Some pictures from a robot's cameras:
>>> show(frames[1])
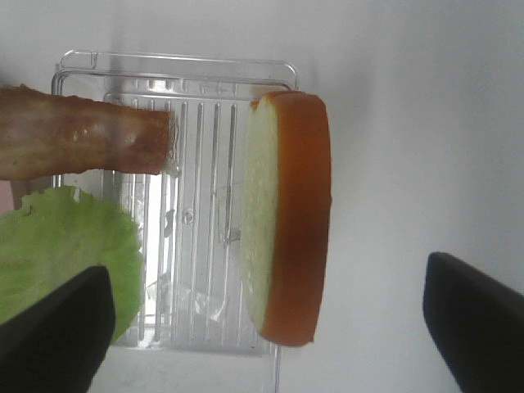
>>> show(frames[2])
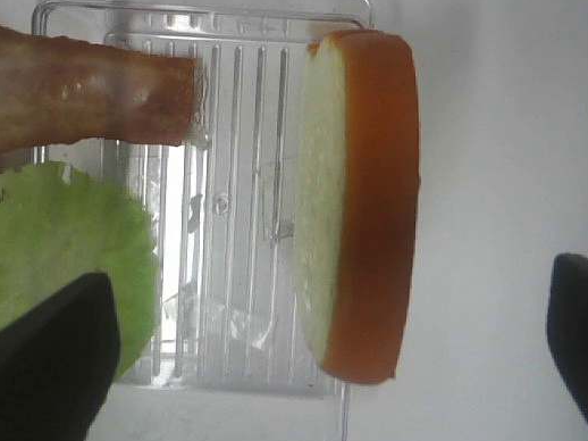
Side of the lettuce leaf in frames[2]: left.
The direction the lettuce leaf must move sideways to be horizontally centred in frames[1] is right.
